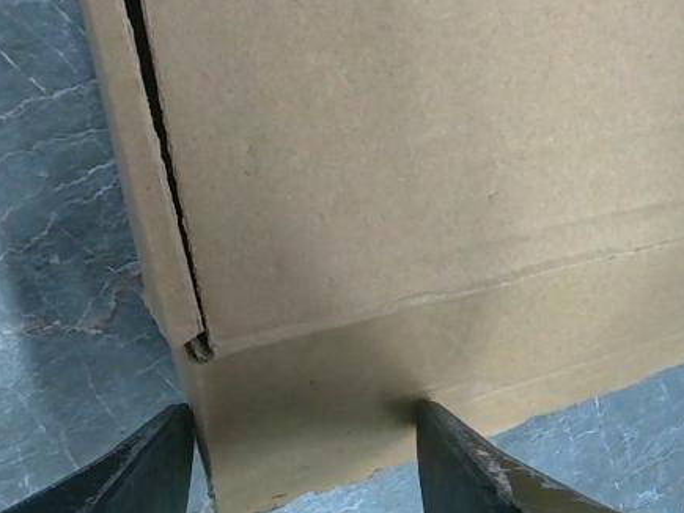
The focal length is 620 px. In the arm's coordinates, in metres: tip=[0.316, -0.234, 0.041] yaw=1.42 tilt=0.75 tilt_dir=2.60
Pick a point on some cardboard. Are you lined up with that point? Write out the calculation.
Cardboard: at (497, 191)
Where the gripper would land if lowered vertically: (297, 418)
Error right in the image: about 0.039 m
Error up in the image: about 0.054 m
Image right, in the arm's axes = (cos(yaw), sin(yaw)) = (cos(1.42), sin(1.42)) = (0.150, 0.989)
Image up, in the arm's axes = (-sin(yaw), cos(yaw)) = (-0.989, 0.150)
Move = error right * image right + error up * image up = 0.039 * (0.150, 0.989) + 0.054 * (-0.989, 0.150) = (-0.048, 0.047) m
Target = tip + move = (0.316, -0.234) + (-0.048, 0.047) = (0.268, -0.187) m
Length of the move = sqrt((-0.048)^2 + 0.047^2) = 0.067 m
Lined up (within 0.02 m)? 0.067 >= 0.02, so no
